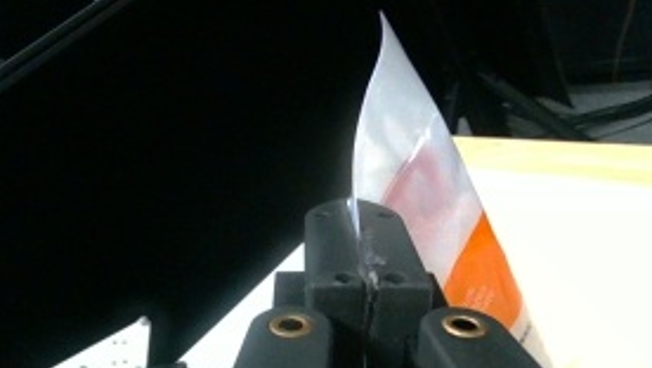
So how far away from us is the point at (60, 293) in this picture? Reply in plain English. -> Somewhere near 108.2 centimetres.
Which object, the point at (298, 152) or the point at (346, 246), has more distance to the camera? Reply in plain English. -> That would be the point at (298, 152).
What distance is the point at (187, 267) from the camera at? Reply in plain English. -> Close to 122.7 centimetres.
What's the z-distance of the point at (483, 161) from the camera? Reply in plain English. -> 58.8 centimetres, roughly.
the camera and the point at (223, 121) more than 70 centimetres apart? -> Yes
